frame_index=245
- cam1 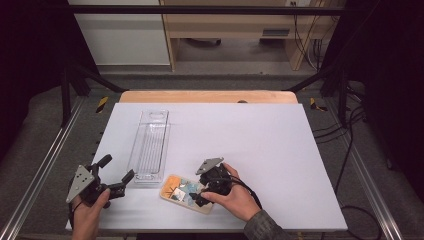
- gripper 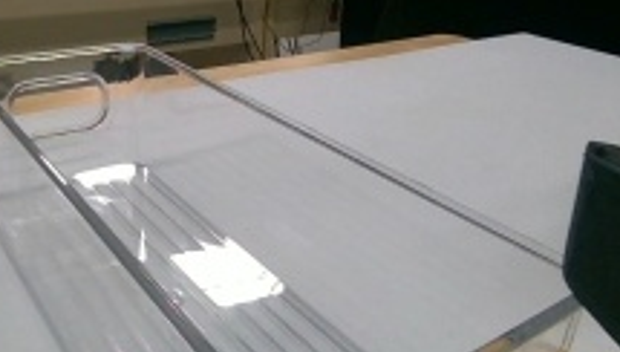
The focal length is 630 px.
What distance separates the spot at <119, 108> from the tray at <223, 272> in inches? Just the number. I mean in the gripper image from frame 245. 4.0
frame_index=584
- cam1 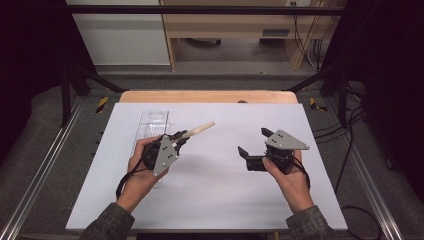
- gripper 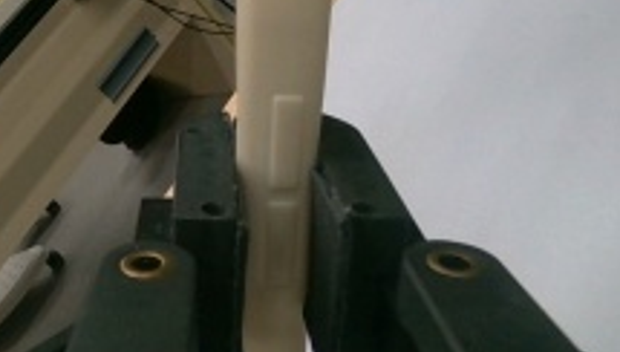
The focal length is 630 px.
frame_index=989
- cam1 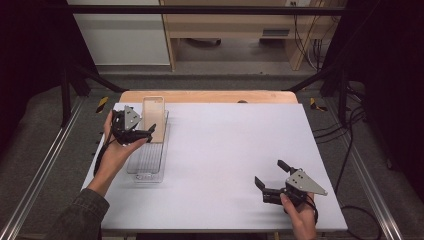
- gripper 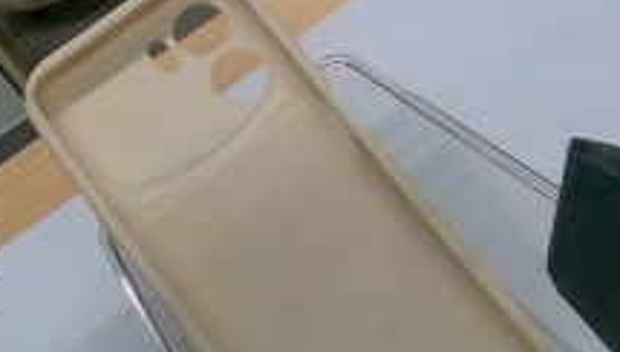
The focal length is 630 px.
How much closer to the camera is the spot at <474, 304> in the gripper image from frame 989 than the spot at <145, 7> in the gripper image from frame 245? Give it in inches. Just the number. 53.4
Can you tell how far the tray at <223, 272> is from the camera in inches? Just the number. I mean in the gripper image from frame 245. 10.7
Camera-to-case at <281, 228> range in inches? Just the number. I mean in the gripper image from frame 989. 7.7
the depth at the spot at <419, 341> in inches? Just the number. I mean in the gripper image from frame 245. 8.8
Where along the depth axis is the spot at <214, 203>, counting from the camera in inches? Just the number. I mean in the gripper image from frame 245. 12.0
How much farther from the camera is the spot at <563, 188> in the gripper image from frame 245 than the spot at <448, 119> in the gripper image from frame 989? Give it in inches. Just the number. 4.5
